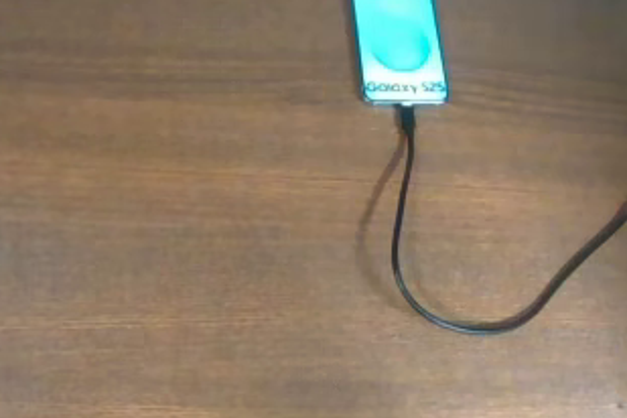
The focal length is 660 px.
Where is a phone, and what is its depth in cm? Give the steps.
Location: (400, 53)
Edges: (356, 28), (435, 18)
Size in pixels = √((435 − 356)² + (28 − 18)²) = 80 px
Real size ≈ 6.8 cm
Distance = focal length × real size / size in pixels = 660 × 6.8 / 80 = 56.1 cm
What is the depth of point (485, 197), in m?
0.509
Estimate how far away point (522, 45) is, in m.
0.557
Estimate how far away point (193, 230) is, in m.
0.461
